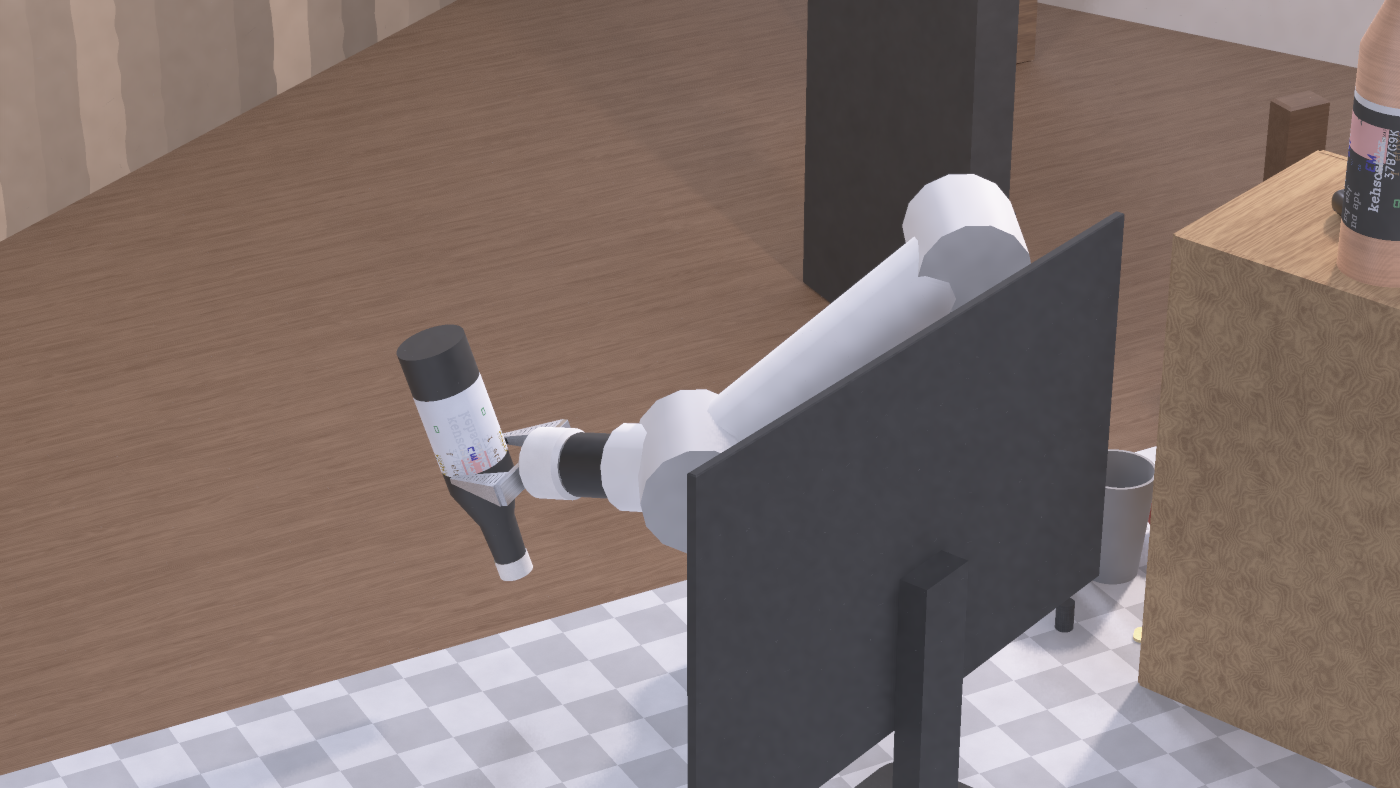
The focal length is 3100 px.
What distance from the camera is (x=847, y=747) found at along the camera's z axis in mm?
2349

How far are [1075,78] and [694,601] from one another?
155.39 inches

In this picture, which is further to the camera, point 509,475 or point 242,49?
point 242,49

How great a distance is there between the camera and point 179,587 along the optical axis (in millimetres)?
4290

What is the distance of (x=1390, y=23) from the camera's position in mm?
2346

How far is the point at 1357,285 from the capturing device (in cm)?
242.9

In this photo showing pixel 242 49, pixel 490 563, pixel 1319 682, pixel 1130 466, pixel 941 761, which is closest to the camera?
pixel 941 761

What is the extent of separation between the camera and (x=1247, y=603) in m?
2.598

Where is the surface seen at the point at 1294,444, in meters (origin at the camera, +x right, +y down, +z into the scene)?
(0.480, 0.041, 2.505)

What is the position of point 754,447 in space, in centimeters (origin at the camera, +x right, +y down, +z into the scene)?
(3.7, 3.7, 212.1)

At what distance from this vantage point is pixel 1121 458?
2.866 m

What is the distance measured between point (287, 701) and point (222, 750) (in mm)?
88

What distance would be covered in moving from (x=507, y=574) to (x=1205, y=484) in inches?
23.68

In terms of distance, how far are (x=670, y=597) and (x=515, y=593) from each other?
1456 mm

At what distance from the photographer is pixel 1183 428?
257.6 centimetres

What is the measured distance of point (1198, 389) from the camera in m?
2.550

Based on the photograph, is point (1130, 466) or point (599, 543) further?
point (599, 543)
